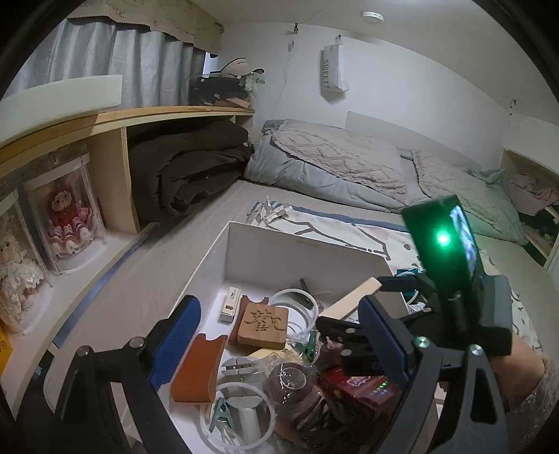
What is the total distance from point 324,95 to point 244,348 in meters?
1.297

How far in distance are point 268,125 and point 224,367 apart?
1.254 m

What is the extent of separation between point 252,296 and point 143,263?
250 millimetres

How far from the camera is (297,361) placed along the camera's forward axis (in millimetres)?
237

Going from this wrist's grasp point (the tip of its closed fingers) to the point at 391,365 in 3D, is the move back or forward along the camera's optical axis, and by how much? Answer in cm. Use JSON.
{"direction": "back", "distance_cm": 6.4}

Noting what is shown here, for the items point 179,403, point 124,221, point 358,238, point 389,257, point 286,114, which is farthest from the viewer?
point 286,114

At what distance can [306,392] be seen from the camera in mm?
177

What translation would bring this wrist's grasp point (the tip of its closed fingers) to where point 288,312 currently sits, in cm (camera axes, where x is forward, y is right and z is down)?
(17.4, 1.6, 7.1)

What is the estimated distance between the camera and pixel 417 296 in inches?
14.91

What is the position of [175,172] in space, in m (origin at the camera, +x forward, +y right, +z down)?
(0.414, -0.221, -0.146)

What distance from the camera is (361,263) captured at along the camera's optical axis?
335 mm

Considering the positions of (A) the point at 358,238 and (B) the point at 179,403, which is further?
(A) the point at 358,238

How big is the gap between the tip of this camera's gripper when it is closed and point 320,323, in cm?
7.1

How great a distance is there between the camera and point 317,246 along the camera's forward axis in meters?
0.331

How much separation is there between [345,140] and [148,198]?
93.5 cm

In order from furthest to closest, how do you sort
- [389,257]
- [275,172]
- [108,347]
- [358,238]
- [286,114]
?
[286,114] > [275,172] > [358,238] > [389,257] > [108,347]

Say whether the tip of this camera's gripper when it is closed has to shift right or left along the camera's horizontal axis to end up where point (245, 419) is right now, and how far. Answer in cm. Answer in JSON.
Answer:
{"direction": "left", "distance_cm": 3.4}

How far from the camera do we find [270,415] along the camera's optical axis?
16.6cm

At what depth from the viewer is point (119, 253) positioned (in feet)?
1.207

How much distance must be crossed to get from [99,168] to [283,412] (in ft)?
1.809

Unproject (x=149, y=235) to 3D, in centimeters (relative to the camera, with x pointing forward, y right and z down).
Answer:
(47.1, -32.1, -1.0)

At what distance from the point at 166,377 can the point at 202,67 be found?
4.736ft

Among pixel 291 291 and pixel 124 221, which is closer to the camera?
pixel 291 291

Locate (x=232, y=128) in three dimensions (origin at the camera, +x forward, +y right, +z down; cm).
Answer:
(73.5, -17.4, -42.8)

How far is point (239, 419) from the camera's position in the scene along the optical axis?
0.167m

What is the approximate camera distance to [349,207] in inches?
33.47

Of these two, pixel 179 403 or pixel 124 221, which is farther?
pixel 124 221
